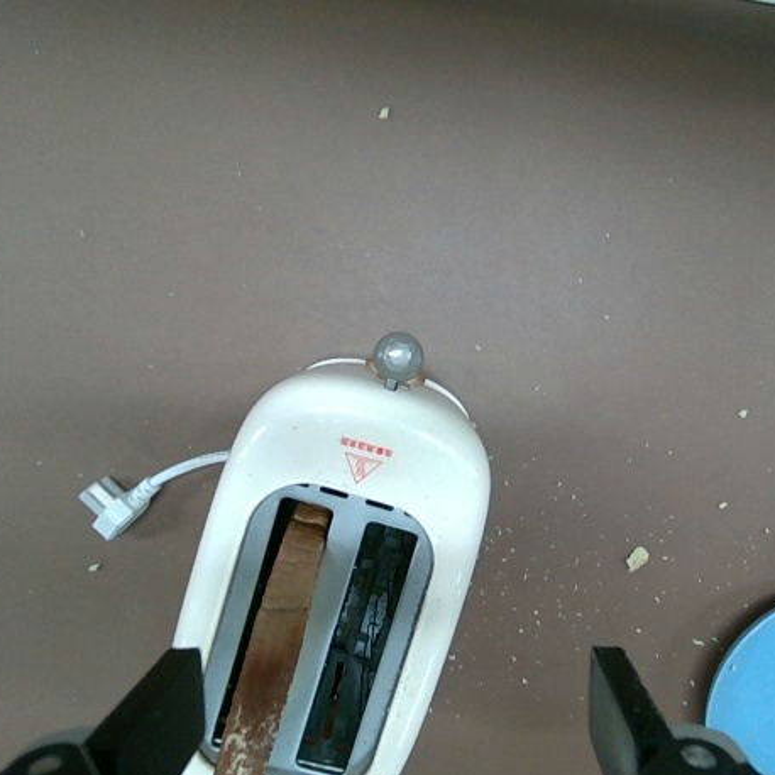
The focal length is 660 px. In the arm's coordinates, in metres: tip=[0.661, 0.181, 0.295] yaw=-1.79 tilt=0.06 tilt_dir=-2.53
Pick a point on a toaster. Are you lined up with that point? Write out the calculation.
Toaster: pixel (401, 459)
Going straight down, the gripper lands at: (404, 509)
Offset right in the picture ~ 0.000 m
Offset up in the picture ~ 0.024 m
Picture right, in the arm's axes = (cos(yaw), sin(yaw)) = (cos(-1.79), sin(-1.79)) = (-0.217, -0.976)
Picture up, in the arm's axes = (-sin(yaw), cos(yaw)) = (0.976, -0.217)
Move = offset right * picture right + offset up * picture up = 0.000 * (-0.217, -0.976) + 0.024 * (0.976, -0.217) = (0.023, -0.005) m
Target = tip + move = (0.661, 0.181) + (0.023, -0.005) = (0.684, 0.176) m
Distance to move = sqrt(0.023**2 + (-0.005)**2) = 0.024 m
Lined up (within 0.02 m)? 0.024 >= 0.02, so no
